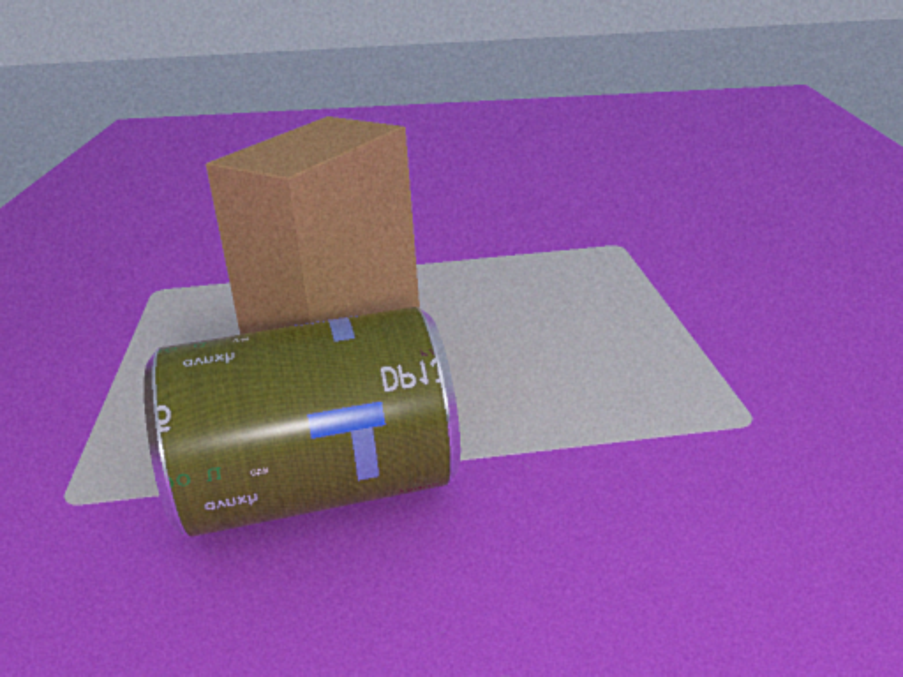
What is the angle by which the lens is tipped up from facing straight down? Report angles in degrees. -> roughly 60 deg
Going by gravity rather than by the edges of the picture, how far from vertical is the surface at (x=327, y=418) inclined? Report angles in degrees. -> roughly 31 deg
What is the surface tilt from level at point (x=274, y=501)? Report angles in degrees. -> roughly 73 deg
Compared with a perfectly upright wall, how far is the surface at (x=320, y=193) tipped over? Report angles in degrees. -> roughly 0 deg
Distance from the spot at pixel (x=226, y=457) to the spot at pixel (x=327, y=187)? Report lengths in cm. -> roughly 12cm
